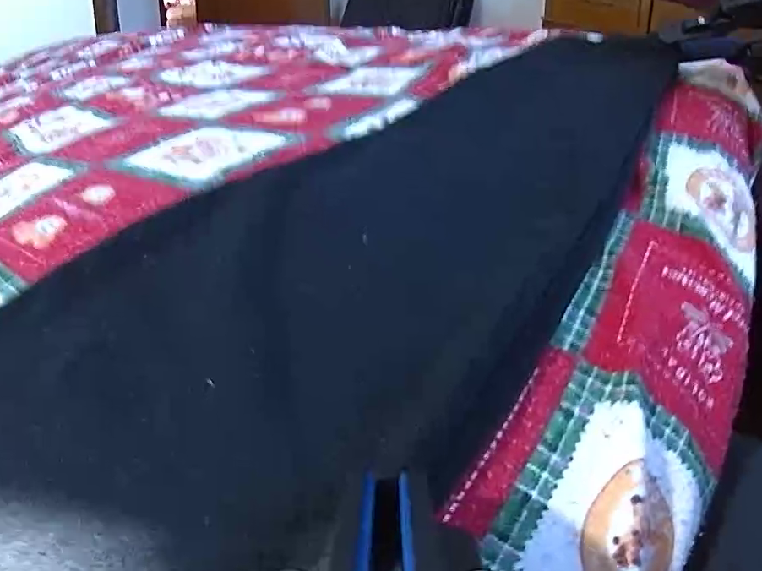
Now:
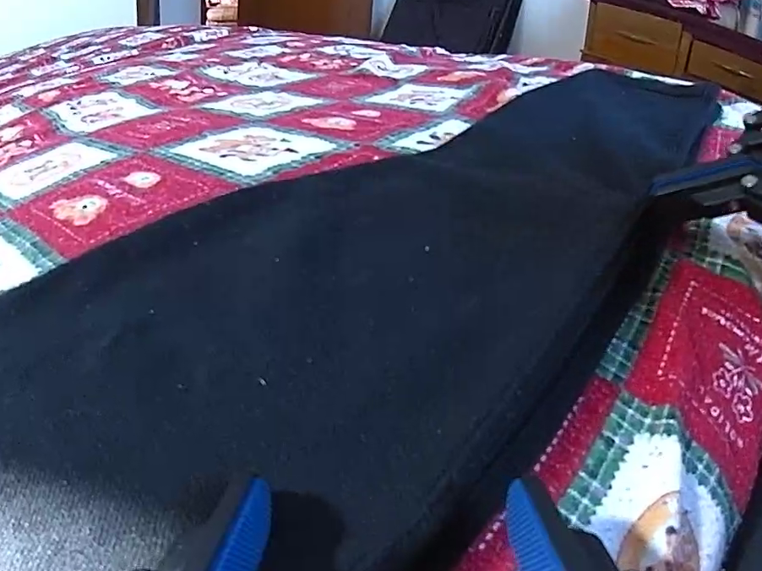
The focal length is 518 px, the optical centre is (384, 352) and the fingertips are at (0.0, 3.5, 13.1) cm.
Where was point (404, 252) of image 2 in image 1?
[354, 243]
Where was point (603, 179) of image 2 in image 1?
[557, 151]
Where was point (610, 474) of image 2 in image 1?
[570, 446]
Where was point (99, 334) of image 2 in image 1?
[60, 354]
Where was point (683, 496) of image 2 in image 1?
[648, 463]
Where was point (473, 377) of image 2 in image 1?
[418, 361]
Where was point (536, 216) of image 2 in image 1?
[481, 191]
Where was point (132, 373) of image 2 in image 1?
[90, 388]
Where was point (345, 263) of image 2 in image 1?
[291, 259]
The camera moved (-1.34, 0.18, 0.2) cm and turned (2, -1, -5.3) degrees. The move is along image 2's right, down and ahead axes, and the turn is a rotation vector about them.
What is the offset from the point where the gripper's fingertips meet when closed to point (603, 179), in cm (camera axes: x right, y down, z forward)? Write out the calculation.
In image 1: (557, 151)
Lens distortion: too large to triangulate
Depth by eye ~ 24.2 cm
Right of the camera ~ 11.4 cm
Down from the camera ~ -9.0 cm
From the fingertips = (right, down, depth) - fingertips = (11.4, -9.0, 24.2) - (0.0, 3.5, 13.1) = (11.4, -12.5, 11.1) cm
Between the fingers? no
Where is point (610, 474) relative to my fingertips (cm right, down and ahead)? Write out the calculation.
In image 1: (570, 446)
Lens distortion: too large to triangulate
Depth by eye ~ 15.3 cm
Right of the camera ~ 7.3 cm
Down from the camera ~ 3.9 cm
From the fingertips = (right, down, depth) - fingertips = (7.3, 3.9, 15.3) - (0.0, 3.5, 13.1) = (7.3, 0.4, 2.2) cm
Between the fingers? no
